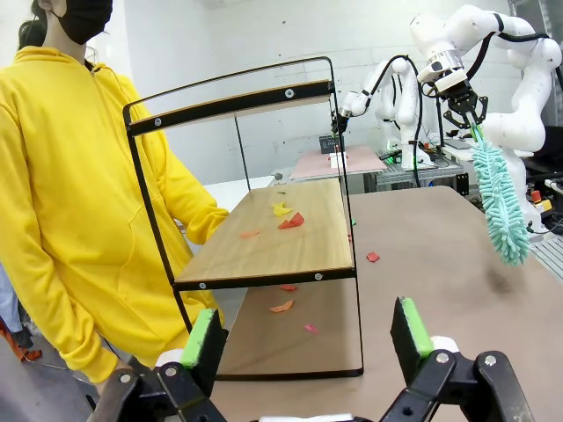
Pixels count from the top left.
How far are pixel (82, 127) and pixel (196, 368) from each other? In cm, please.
About 48.7 cm.

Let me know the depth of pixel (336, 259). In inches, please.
13.0 in from the camera.

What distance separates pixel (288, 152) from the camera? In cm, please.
That's 365.0 cm.

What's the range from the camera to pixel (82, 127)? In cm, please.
About 43.5 cm from the camera.

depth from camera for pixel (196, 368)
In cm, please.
It's about 10.2 cm away.

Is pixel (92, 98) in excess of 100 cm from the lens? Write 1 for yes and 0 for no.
0

